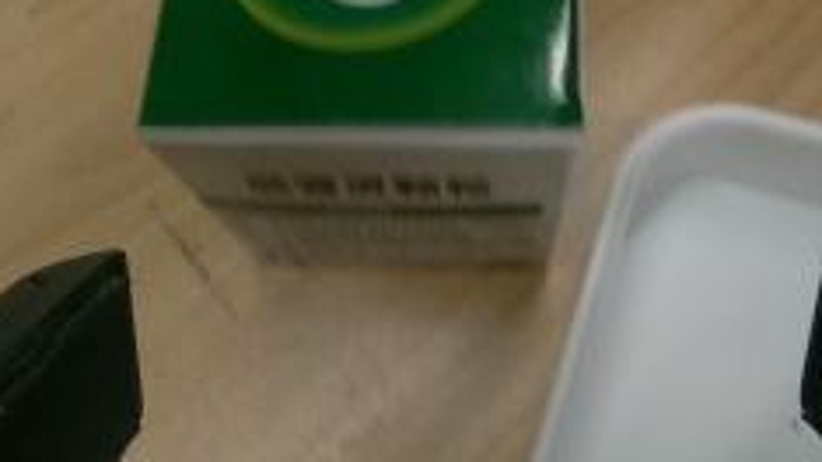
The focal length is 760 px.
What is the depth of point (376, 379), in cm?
18.9
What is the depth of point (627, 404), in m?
0.180
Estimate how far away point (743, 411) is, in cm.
17.7
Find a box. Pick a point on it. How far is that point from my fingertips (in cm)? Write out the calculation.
Where the fingertips would meet: at (457, 288), depth ~ 11.4 cm
Box: at (362, 106), depth ~ 12.7 cm
Ahead = object depth - fingertip depth = 12.7 - 11.4 = 1.3 cm
Right of the fingertips ~ -1.5 cm
Down from the fingertips ~ -2.9 cm
Distance = sqrt(ahead**2 + right**2 + down**2) = sqrt(1.3**2 + (-1.5)**2 + (-2.9)**2) = 3.5 cm
